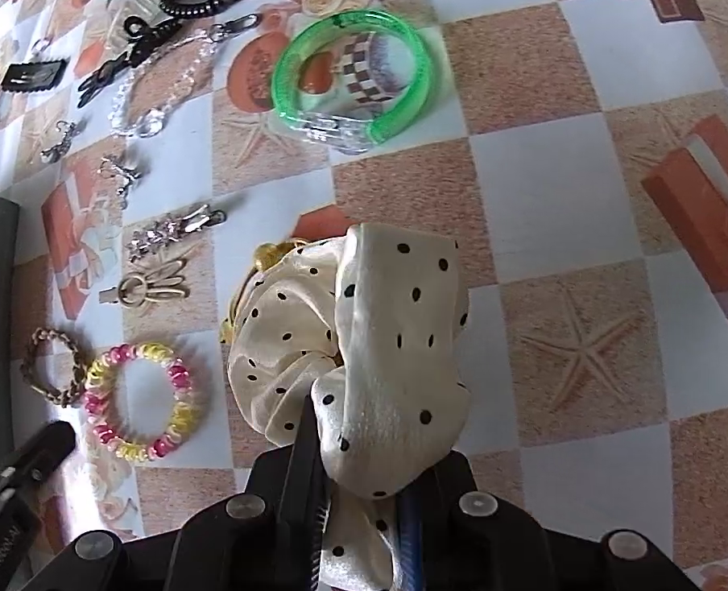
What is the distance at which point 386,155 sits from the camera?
0.218 metres

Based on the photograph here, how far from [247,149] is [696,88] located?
0.722 feet

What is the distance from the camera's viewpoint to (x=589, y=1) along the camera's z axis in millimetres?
195

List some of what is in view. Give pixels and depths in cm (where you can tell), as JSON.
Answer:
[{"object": "green bangle", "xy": [358, 80]}, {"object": "scrunchie", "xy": [370, 350], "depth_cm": 8.3}]

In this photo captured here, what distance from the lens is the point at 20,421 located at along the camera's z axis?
0.265m

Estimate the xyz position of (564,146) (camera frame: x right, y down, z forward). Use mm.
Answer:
(86, -63, 193)

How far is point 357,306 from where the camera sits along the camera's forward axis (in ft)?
0.277

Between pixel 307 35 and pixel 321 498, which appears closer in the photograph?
pixel 321 498

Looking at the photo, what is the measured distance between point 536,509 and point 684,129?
17.2cm

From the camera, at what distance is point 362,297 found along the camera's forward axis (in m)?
0.084

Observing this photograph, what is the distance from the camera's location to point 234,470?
217 mm

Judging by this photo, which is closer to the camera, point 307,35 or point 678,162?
point 678,162

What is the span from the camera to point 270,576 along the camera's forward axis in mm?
67

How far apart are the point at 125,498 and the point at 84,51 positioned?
1.036 feet

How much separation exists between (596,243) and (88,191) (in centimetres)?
28.2

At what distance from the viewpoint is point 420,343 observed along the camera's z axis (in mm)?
87

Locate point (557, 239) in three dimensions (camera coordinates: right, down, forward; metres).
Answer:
(0.079, -0.022, 0.190)

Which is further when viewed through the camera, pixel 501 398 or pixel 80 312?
pixel 80 312
